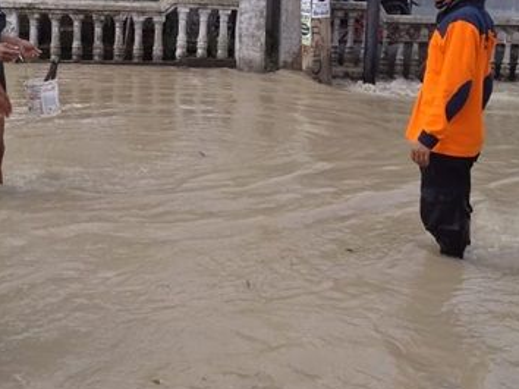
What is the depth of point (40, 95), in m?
5.23
